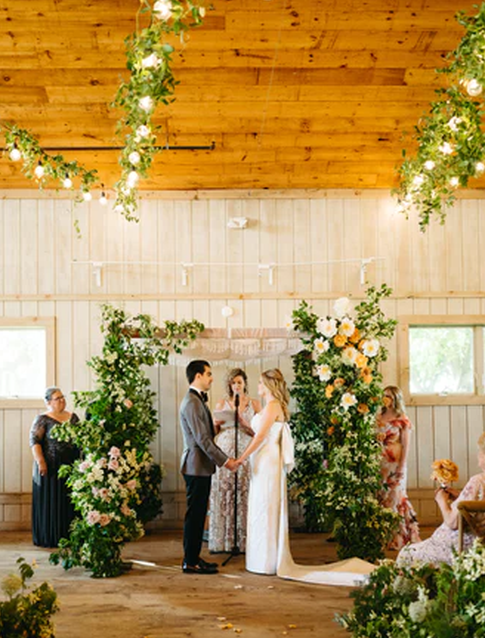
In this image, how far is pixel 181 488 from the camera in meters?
8.27

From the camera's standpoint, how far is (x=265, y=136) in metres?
8.01

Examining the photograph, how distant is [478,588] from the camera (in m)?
2.98

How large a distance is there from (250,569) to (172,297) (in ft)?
11.6

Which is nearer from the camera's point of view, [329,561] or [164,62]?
[164,62]

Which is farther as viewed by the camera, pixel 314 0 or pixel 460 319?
pixel 460 319

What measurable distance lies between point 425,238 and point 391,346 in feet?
4.15

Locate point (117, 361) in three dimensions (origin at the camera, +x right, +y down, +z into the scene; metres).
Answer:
(-0.99, 0.34, 6.21)

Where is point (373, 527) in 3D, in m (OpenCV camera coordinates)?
(1.06, 1.69, 6.23)

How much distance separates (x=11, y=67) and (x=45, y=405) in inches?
137

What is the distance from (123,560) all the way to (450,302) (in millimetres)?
4632

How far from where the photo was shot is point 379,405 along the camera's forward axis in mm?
6512

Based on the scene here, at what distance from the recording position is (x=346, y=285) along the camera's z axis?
873 cm

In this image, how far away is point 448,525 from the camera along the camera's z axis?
4.08m

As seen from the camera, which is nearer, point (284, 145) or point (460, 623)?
point (460, 623)

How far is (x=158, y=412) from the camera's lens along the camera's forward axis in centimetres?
829

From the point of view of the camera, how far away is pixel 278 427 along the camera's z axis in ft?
19.9

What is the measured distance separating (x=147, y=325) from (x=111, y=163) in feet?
7.86

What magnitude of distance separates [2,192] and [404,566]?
253 inches

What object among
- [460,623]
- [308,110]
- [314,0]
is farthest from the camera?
[308,110]

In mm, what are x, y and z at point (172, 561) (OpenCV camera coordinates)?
(-591, 2045, 6450)

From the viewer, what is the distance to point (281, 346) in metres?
7.55

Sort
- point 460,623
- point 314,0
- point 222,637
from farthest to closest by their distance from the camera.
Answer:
point 314,0
point 222,637
point 460,623
